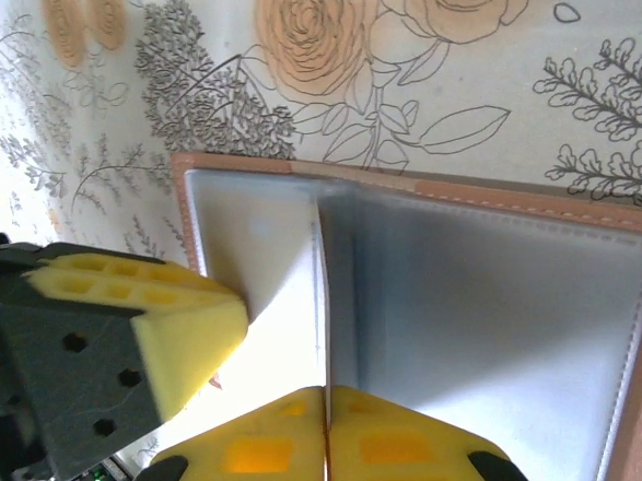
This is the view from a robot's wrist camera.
Estimate depth: pixel (13, 293). Give it in mm. Maybe 111 mm.
Taking pixel (556, 200) as the closer one, how much farther is pixel (238, 279)? Give it in mm. by 70 mm
Assess if pixel (119, 74) is at a larger distance from the camera than pixel (611, 335). yes
Distance between pixel (632, 412) and pixel (119, 74) please
Give it in mm. It's about 199 mm.
I want to know how far pixel (551, 402) is from the camera. Give it in mm. I'd estimate 96 mm.
Depth reading at pixel (632, 412)? Give it in mm. About 83 mm.
